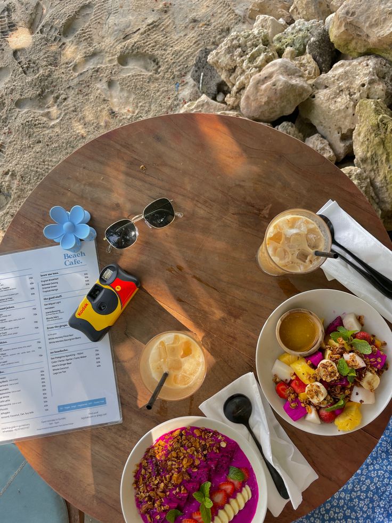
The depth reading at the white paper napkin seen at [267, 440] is 73 centimetres.
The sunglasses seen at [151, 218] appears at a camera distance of 80 centimetres.
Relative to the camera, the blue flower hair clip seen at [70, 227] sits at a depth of 78 centimetres.
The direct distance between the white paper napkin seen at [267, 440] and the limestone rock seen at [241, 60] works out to 80 centimetres.
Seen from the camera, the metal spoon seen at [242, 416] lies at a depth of 76 centimetres.
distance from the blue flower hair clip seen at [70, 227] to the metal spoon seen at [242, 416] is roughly 39 centimetres
